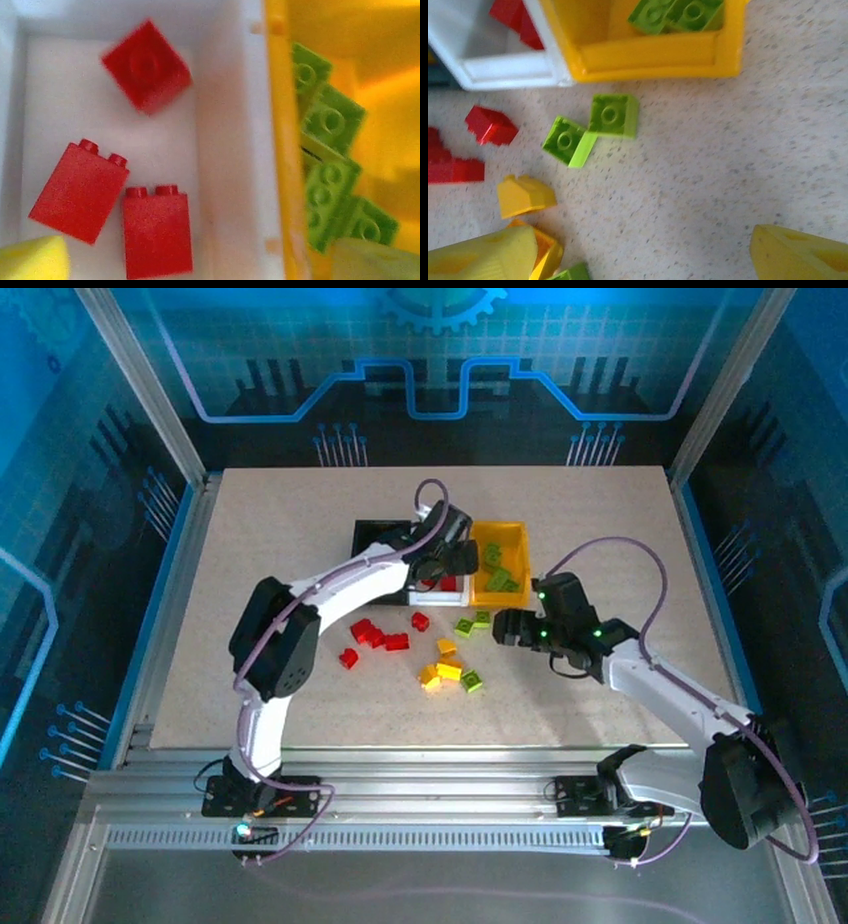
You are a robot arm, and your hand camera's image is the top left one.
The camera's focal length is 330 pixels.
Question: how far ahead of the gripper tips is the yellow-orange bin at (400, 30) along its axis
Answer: 13.8 cm

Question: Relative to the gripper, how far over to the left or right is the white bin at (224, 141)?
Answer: right: 1.2 cm

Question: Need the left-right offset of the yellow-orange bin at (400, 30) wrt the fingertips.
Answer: right: 11.9 cm

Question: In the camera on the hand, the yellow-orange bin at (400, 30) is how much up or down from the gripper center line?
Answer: up: 3.7 cm

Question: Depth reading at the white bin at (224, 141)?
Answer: 16.0 cm

